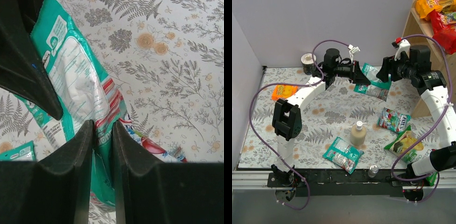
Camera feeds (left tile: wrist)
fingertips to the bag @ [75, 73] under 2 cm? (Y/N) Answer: N.
